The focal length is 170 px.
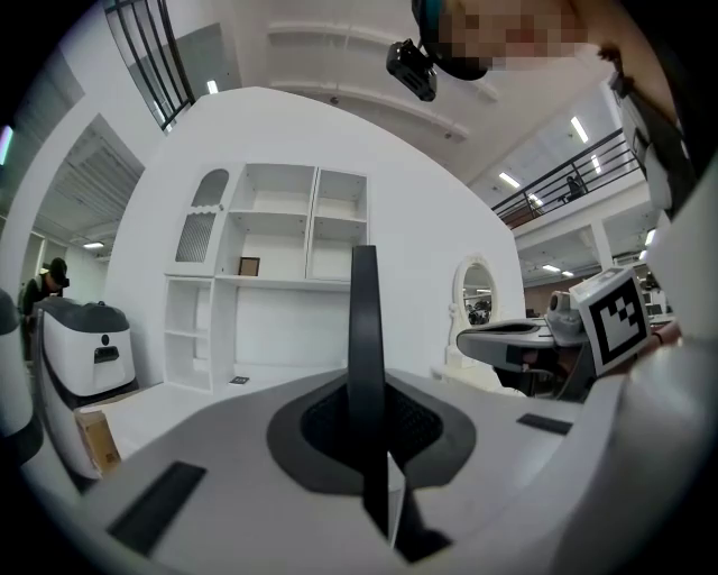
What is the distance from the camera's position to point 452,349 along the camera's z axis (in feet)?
3.42

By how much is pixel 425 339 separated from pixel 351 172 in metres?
1.12

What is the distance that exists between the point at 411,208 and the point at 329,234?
0.69 metres

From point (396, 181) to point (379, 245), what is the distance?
0.61 m

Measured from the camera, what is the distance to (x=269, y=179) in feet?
2.66

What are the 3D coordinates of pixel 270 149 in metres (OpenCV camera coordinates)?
(-0.678, -1.027, 0.967)

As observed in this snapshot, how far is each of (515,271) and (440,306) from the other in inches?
49.26

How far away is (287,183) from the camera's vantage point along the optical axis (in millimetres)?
866

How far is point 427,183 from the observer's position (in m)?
1.30

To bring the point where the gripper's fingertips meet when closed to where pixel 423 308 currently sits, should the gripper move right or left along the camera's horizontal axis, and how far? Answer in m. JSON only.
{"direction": "right", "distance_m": 0.404}

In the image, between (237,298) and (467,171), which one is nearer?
(237,298)

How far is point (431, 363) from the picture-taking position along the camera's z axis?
1.04 meters

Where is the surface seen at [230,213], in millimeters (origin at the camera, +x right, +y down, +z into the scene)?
(-608, -340, 632)

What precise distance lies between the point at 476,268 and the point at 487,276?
133mm

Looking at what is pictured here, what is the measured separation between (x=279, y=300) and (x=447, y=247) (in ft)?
4.05

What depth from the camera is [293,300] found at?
0.89 metres

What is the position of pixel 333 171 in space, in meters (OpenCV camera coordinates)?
(-0.149, -0.619, 0.793)

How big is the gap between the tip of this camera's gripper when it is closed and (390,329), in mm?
926

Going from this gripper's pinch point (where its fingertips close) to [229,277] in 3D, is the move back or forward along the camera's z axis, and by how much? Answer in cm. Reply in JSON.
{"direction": "forward", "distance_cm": 48.5}

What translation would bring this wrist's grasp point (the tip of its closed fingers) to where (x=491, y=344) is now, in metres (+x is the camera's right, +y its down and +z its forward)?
(0.118, 0.002, 0.026)

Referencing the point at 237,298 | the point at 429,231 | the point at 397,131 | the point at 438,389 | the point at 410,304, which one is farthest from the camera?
the point at 397,131

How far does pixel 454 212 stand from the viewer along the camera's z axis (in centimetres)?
132.7

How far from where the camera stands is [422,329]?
41.68 inches

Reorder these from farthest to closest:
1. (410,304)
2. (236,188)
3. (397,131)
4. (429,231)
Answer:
(397,131), (429,231), (410,304), (236,188)

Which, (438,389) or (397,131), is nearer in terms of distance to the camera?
(438,389)

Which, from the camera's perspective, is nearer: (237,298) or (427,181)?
(237,298)

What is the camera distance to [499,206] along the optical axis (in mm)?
3224
